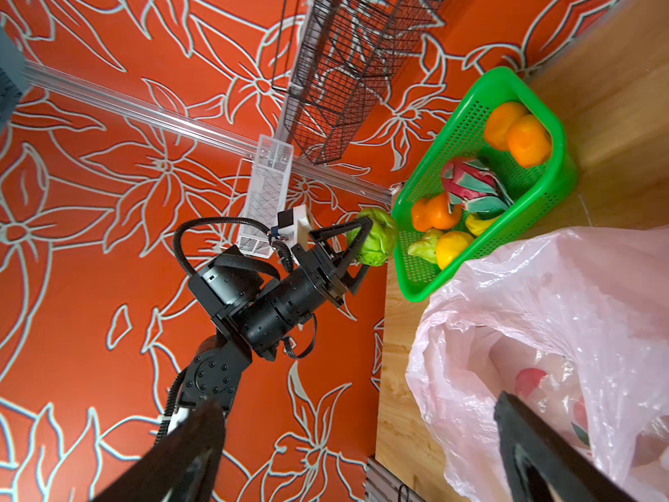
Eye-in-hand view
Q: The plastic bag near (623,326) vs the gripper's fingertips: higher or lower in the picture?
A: higher
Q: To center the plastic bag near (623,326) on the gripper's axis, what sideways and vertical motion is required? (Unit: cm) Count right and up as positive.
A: (15.9, -2.9)
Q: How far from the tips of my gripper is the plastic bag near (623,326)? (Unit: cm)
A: 17.5
